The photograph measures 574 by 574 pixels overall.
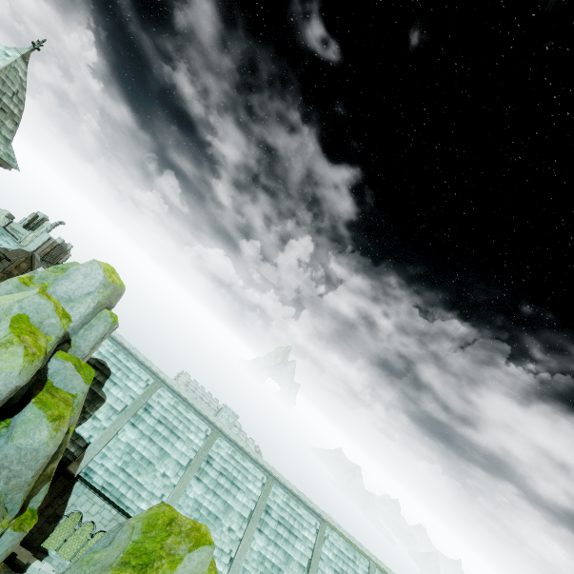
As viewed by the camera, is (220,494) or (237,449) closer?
(220,494)

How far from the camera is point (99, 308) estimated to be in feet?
47.9

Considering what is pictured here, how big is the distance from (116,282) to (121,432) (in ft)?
37.6

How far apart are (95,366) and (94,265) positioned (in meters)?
10.5

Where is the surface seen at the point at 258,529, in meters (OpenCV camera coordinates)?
(-2.11, 17.76, 21.79)

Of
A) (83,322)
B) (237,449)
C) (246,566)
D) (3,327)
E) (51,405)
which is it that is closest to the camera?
(3,327)

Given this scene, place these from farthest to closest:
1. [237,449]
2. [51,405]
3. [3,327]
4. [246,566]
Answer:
[237,449] > [246,566] > [51,405] > [3,327]

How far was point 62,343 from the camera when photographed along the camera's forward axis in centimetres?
1361

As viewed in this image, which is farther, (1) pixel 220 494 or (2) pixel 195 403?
(2) pixel 195 403

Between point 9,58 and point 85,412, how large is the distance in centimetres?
2084

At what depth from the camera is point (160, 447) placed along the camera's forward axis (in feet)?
69.1

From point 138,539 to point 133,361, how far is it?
1480 cm

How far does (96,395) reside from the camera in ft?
67.6

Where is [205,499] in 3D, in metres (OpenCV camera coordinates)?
(-5.74, 14.86, 20.91)

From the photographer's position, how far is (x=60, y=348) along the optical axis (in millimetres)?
13507

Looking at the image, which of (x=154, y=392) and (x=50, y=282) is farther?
(x=154, y=392)

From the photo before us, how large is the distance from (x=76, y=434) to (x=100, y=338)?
887 centimetres

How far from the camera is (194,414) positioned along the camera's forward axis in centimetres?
2376

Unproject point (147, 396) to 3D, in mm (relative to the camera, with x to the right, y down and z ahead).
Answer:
(-10357, 8126, 22319)

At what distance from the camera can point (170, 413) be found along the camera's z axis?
22761 millimetres

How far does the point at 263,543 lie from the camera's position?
2148 cm

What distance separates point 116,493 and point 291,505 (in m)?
13.4

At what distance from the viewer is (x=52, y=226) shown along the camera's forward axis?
31.8 metres
